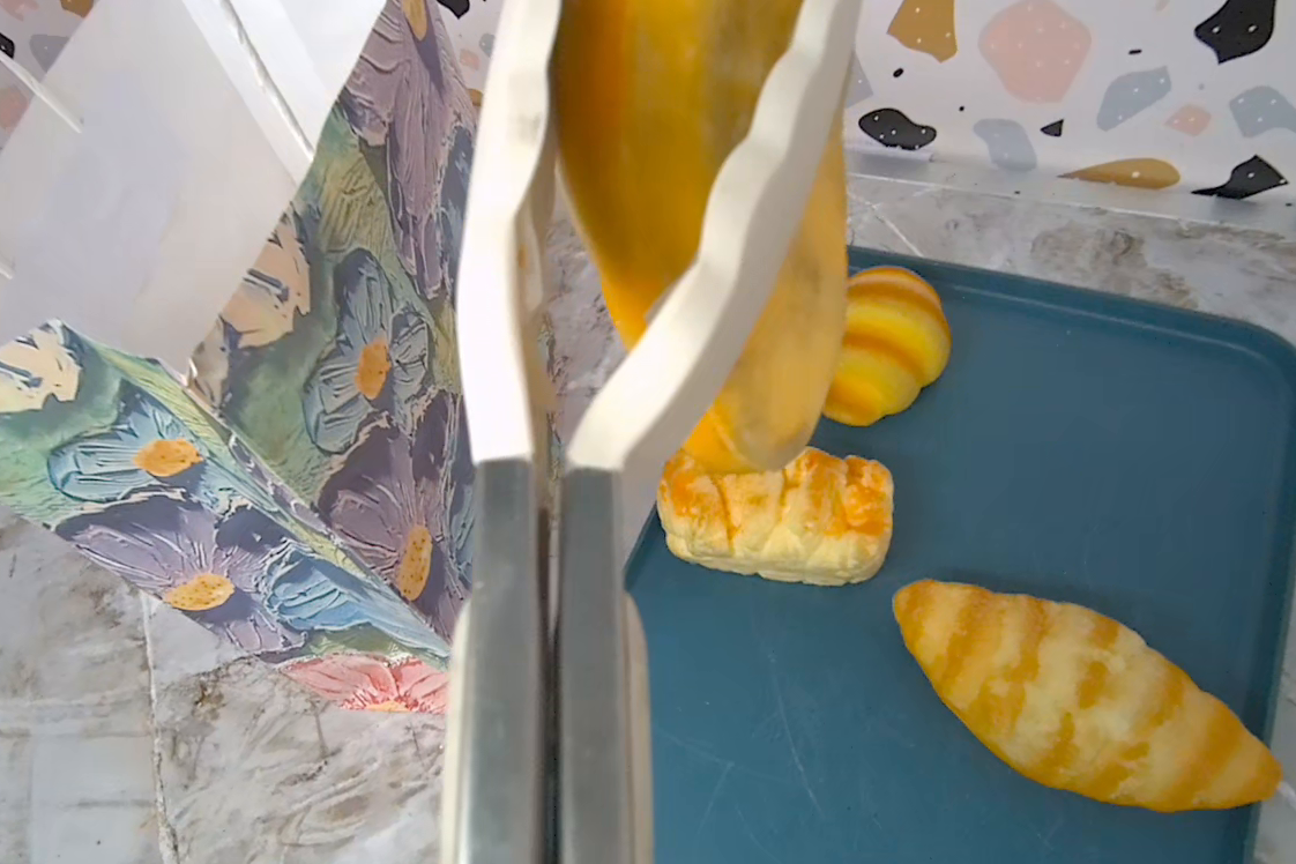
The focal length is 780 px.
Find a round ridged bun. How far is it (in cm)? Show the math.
Position in the image: (889, 342)
Opposite edges: (879, 419), (908, 271)
Size in pixels = √((908 − 879)² + (419 − 271)²) = 151 px
Real size ≈ 7.4 cm
Depth = focal length × real size ÷ size in pixels = 780 × 7.4 ÷ 151 = 38.2 cm
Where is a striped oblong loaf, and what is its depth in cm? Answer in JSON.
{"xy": [1077, 694], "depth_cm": 29.8}
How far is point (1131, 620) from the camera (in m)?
0.347
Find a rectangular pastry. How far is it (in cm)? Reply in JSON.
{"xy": [776, 515], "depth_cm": 36.6}
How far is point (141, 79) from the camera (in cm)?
30.2
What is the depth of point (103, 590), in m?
0.513
